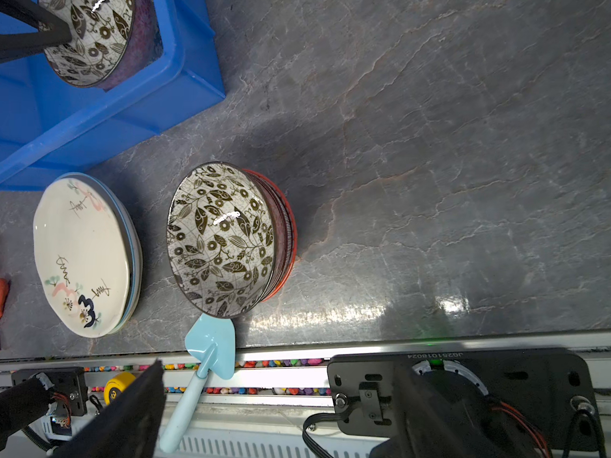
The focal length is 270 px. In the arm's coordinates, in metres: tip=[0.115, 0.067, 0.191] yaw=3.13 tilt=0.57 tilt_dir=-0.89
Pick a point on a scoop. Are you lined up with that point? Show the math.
Scoop: pixel (209, 340)
Where the gripper would land: (344, 274)
Offset right in the picture ~ -0.160 m
Offset up in the picture ~ -0.086 m
Picture right, in the arm's axes = (cos(yaw), sin(yaw)) = (cos(3.13), sin(3.13)) = (-1.000, 0.012)
Picture up, in the arm's axes = (-sin(yaw), cos(yaw)) = (-0.012, -1.000)
Move = offset right * picture right + offset up * picture up = -0.160 * (-1.000, 0.012) + (-0.086) * (-0.012, -1.000) = (0.161, 0.084) m
New position = tip + move = (0.115, 0.067) + (0.161, 0.084) = (0.276, 0.151) m
Distance to move = sqrt(0.161**2 + 0.084**2) = 0.182 m
Lined up (within 0.02 m)? 0.182 >= 0.02, so no
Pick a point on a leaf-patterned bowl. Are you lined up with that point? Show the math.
Leaf-patterned bowl: pixel (114, 45)
Where the gripper would land: (344, 274)
Offset right in the picture ~ -0.200 m
Offset up in the picture ~ 0.205 m
Picture right, in the arm's axes = (cos(yaw), sin(yaw)) = (cos(3.13), sin(3.13)) = (-1.000, 0.012)
Picture up, in the arm's axes = (-sin(yaw), cos(yaw)) = (-0.012, -1.000)
Move = offset right * picture right + offset up * picture up = -0.200 * (-1.000, 0.012) + 0.205 * (-0.012, -1.000) = (0.198, -0.207) m
New position = tip + move = (0.115, 0.067) + (0.198, -0.207) = (0.313, -0.140) m
Distance to move = sqrt(0.198**2 + (-0.207)**2) = 0.286 m
Lined up (within 0.02 m)? 0.286 >= 0.02, so no
